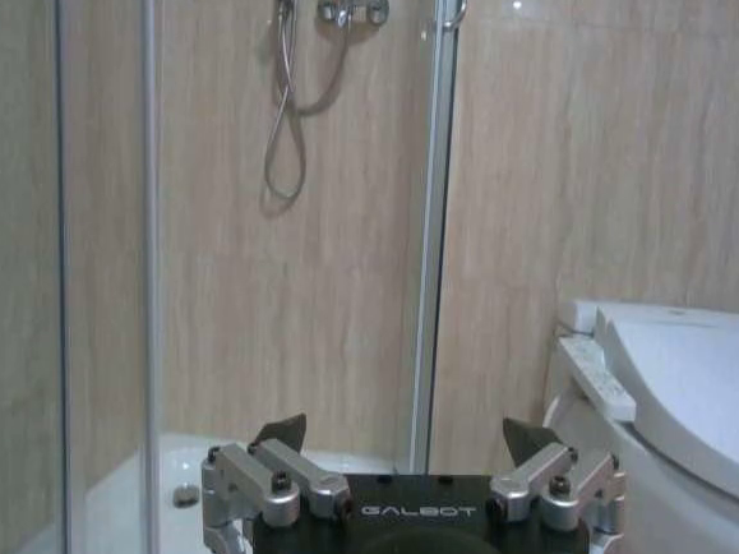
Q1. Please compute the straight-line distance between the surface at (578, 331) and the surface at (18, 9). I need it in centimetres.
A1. 133.7 centimetres

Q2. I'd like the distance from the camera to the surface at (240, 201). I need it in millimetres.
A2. About 1292 millimetres from the camera.

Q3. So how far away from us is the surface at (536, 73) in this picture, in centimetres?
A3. The surface at (536, 73) sits about 122.2 centimetres away.

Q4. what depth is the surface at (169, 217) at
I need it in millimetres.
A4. Estimated at 1300 millimetres.

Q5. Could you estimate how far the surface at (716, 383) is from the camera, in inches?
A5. Close to 30.7 inches.

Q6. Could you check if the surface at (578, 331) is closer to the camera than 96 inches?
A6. yes

